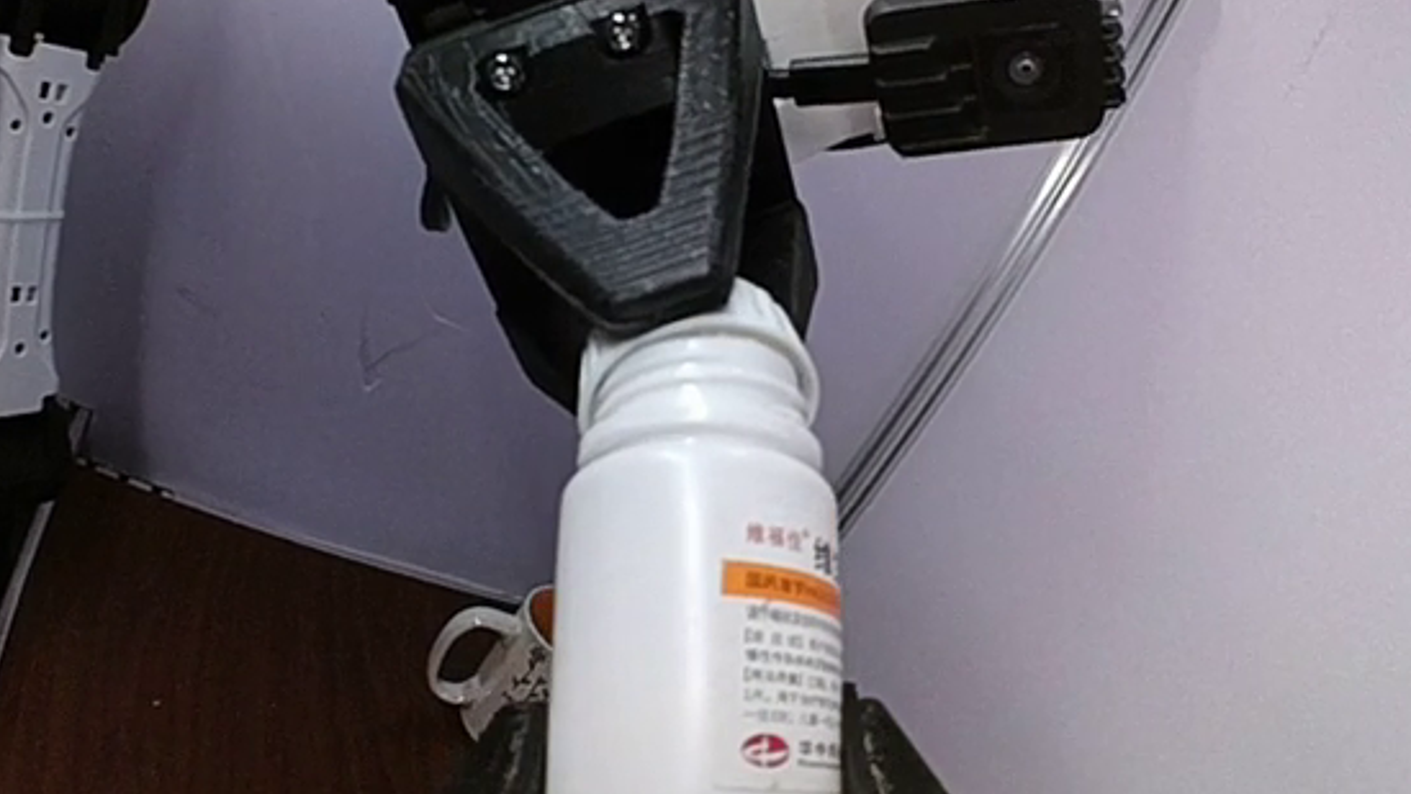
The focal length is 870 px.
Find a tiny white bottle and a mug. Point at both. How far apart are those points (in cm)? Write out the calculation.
Tiny white bottle: at (697, 659), depth ≈ 7.5 cm
Mug: at (515, 677), depth ≈ 54.2 cm
Difference in the image plane ≈ 26.3 cm
Depth difference = 54.2 - 7.5 = 46.7 cm
Distance = √(difference in the image plane² + depth difference²) = √(26.3² + 46.7²) = 53.6 cm
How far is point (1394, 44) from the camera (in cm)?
58.6
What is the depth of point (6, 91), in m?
0.32
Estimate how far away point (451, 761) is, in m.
0.53
